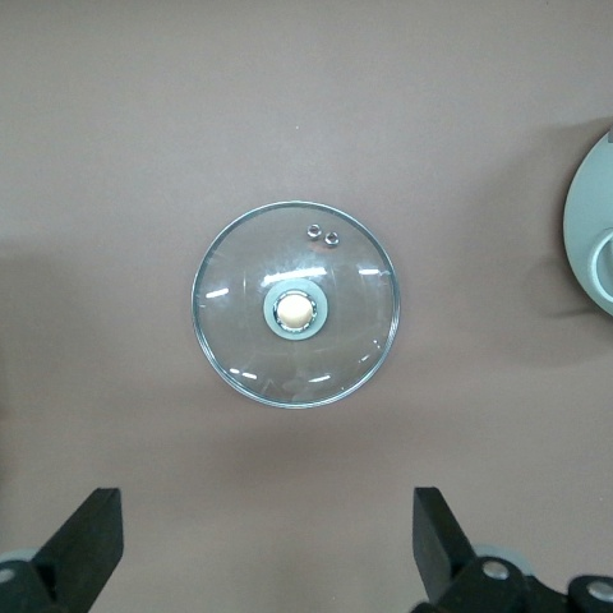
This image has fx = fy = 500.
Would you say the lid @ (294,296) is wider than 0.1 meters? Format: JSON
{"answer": true}
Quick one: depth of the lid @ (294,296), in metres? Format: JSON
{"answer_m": 0.550}
